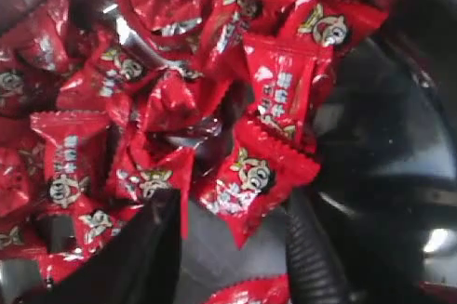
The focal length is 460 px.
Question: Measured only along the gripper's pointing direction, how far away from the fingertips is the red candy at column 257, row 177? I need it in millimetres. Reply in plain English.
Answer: The red candy at column 257, row 177: 20 millimetres.

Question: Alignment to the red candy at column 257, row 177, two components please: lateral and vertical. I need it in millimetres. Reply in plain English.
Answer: I'd say 6 millimetres to the right and 1 millimetre up.

